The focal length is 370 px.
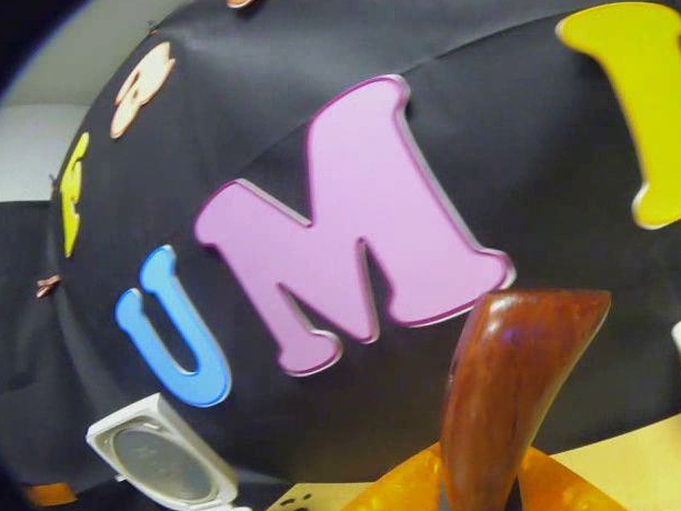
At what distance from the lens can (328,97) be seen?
1.253ft

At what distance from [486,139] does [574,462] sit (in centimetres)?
50.2

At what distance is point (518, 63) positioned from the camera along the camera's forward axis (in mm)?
284

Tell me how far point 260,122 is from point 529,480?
0.476m

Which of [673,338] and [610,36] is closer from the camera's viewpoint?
[610,36]

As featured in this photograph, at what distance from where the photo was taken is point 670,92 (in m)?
0.216

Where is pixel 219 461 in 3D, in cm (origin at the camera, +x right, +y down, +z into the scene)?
(-23.0, 34.9, 46.3)

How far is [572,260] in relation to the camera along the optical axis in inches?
12.23

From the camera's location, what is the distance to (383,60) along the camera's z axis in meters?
0.348

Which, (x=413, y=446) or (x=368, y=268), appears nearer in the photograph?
(x=368, y=268)

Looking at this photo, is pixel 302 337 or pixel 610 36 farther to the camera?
pixel 302 337

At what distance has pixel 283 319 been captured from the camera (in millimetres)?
467

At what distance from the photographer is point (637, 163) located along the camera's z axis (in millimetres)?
258

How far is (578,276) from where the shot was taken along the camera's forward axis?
31.2 cm

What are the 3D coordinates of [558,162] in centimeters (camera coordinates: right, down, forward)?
(20.5, -11.1, 29.3)

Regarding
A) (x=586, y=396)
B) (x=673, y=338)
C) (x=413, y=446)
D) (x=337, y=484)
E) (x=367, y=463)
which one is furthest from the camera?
(x=337, y=484)

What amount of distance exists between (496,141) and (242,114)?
1.087ft

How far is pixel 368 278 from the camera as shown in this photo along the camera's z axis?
0.394 m

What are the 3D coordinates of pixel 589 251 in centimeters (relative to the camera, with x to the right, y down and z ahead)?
(25.3, -1.0, 30.2)

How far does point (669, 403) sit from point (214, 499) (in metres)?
0.741

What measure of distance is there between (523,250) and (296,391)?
0.404 m

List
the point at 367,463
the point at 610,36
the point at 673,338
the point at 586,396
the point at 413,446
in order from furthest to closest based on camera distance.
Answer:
the point at 367,463 → the point at 413,446 → the point at 586,396 → the point at 673,338 → the point at 610,36

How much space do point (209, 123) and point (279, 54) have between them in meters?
0.147
